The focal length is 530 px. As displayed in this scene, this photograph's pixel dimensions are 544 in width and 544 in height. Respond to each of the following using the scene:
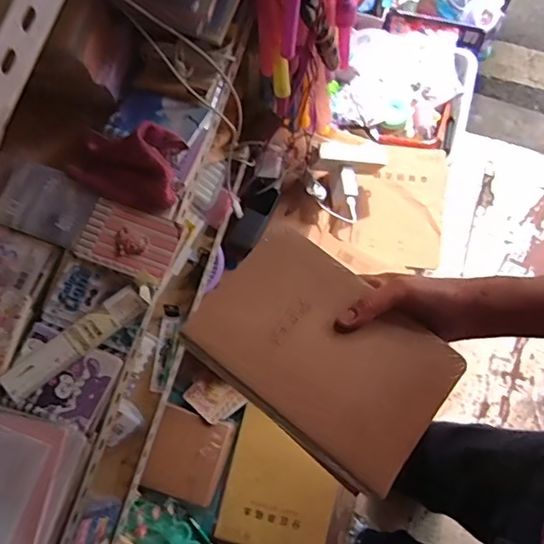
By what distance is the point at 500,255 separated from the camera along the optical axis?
4.780 feet

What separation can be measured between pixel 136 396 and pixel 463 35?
1120 millimetres

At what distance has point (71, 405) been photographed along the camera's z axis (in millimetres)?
537

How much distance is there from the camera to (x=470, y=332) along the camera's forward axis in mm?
462

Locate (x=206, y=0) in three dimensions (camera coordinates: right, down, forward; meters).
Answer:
(-0.071, -0.297, 0.578)

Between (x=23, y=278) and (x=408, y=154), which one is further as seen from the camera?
(x=408, y=154)

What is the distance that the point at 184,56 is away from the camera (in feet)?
2.110

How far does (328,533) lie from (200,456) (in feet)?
0.859

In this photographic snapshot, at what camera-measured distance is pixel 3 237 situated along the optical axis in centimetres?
59.9

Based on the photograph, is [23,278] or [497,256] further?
[497,256]

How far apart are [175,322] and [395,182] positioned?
55.1 cm

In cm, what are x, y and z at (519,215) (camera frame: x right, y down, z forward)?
(70.2, -16.1, 149.8)

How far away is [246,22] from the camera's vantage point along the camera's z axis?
0.726 metres

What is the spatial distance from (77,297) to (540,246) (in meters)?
1.301

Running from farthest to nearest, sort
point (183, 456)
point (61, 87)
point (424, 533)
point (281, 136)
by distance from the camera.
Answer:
point (424, 533)
point (281, 136)
point (183, 456)
point (61, 87)

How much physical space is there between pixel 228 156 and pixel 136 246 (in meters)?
0.388

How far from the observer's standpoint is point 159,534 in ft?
2.966

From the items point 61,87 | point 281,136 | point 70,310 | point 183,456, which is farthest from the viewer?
point 281,136

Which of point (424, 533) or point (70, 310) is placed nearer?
point (70, 310)

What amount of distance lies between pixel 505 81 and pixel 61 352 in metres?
1.797

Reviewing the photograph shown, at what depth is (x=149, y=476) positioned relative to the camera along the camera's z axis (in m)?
0.914

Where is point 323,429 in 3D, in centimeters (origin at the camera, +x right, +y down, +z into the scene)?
(4.1, 12.5, 42.2)

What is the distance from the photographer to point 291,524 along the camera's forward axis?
920 mm
